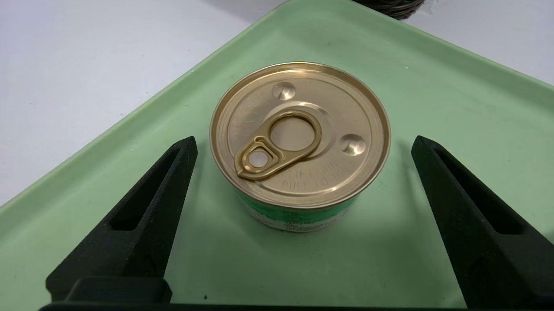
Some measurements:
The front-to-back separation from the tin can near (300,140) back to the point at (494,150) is 34 mm.
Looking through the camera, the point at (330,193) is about 93 mm away.
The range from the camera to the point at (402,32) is 172 mm.
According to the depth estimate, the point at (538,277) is 60 mm from the camera.
